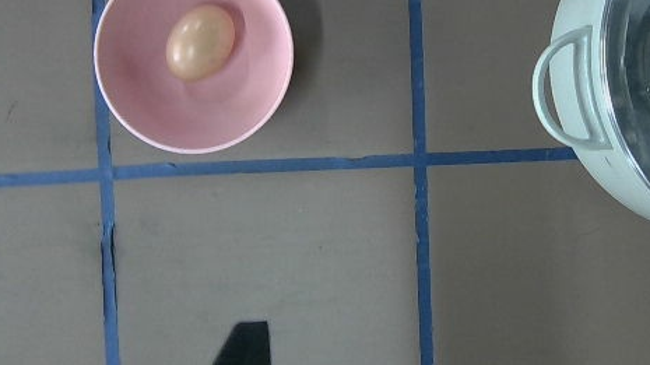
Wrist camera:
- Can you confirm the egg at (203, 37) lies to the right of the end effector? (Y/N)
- N
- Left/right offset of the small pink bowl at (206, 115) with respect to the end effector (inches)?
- 6.7 in left
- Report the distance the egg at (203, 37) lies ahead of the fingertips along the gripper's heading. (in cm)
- 33.8 cm
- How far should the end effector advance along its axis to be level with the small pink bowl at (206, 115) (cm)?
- 33.7 cm
